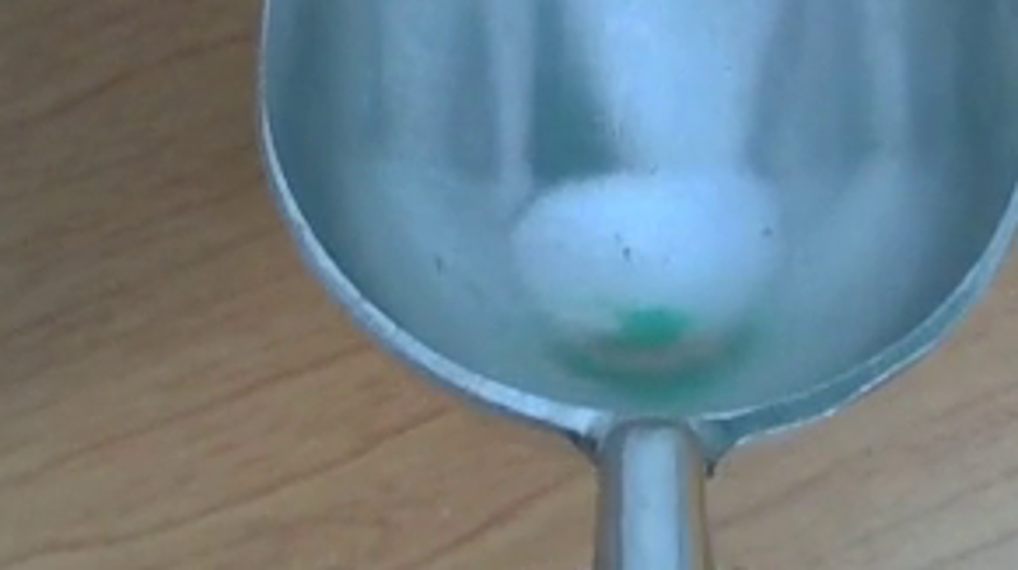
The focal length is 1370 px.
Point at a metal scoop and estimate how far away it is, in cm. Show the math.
Location: (648, 96)
Edges: (292, 222), (1016, 222)
Apparent span = 1016 − 292 = 724 px
Real span ≈ 5.2 cm
Distance = focal length × real span / apparent span = 1370 × 5.2 / 724 = 9.8 cm
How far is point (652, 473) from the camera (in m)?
0.083
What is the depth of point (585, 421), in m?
0.093
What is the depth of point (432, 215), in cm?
10.2
